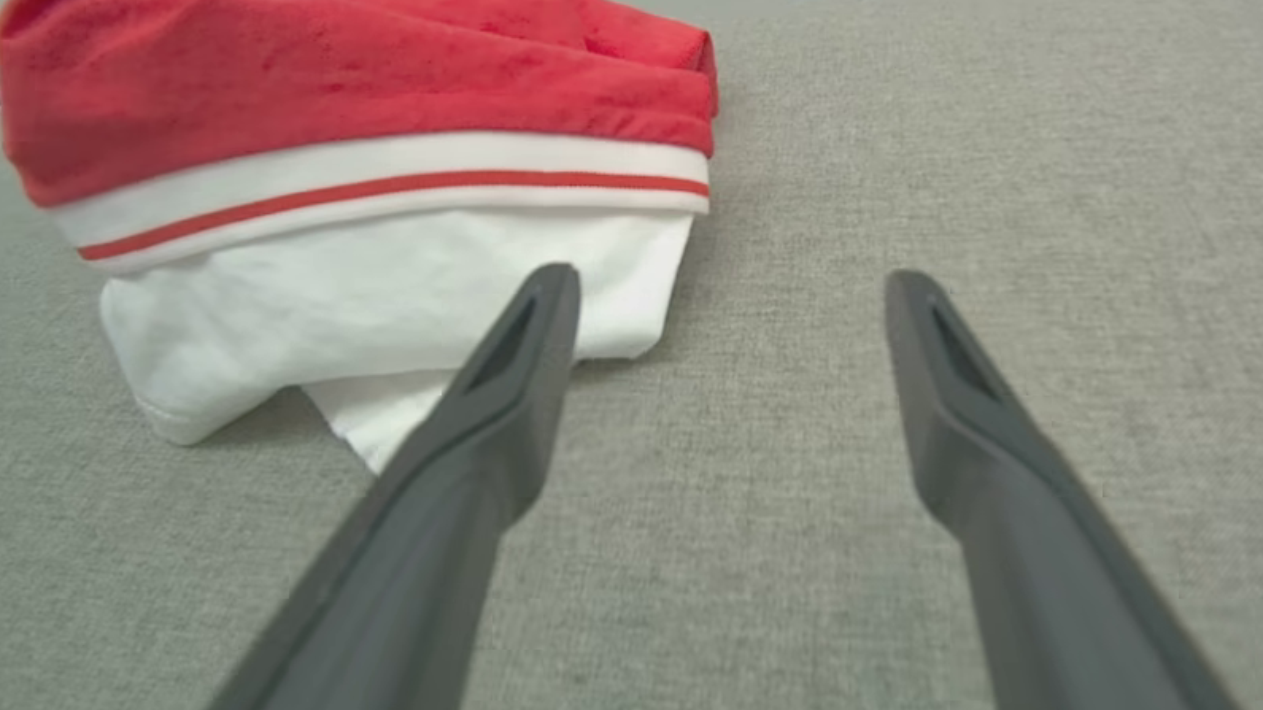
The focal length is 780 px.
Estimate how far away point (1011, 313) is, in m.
0.19
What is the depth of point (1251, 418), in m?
0.15
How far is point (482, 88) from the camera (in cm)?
17.9
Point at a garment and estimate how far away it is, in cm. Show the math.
Position in the image: (320, 142)
Edge pixels: (30, 197), (692, 217)
Size in the image = sqrt((692 - 30)^2 + (217 - 197)^2) = 662 px
Physical size ≈ 14.7 cm
Distance from the camera = focal length * physical size / size in the image = 780 * 14.7 / 662 = 17.3 cm
